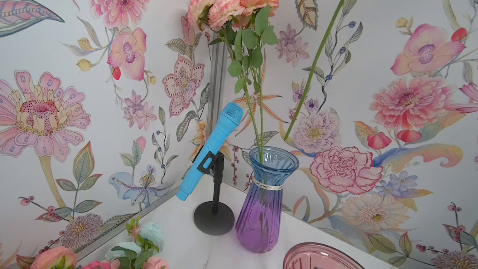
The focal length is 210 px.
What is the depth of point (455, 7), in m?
0.371
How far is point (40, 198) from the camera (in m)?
0.383
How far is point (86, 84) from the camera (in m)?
0.384
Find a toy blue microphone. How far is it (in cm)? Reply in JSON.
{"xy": [229, 120], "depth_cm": 43.9}
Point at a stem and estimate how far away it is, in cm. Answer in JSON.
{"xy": [341, 2], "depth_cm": 45.2}
